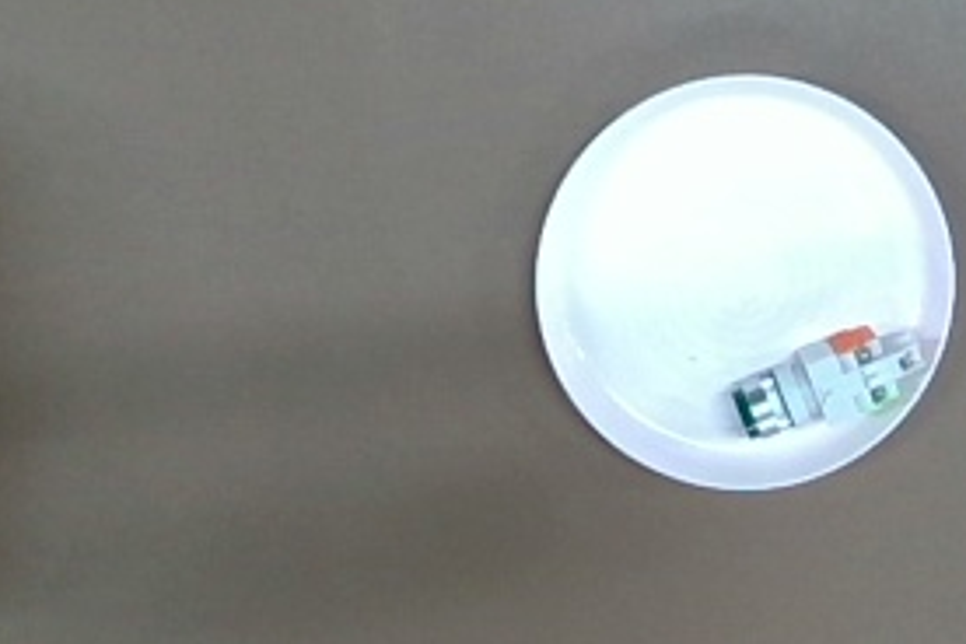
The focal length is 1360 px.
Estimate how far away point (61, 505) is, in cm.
63.3
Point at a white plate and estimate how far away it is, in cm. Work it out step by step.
Location: (715, 239)
Edges: (537, 283), (957, 283)
Span in the image = 957 − 537 = 420 px
True span ≈ 18.6 cm
Distance = focal length × true span ÷ span in the image = 1360 × 18.6 ÷ 420 = 60.2 cm
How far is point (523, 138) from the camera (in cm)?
61.0
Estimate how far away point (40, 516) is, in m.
0.634
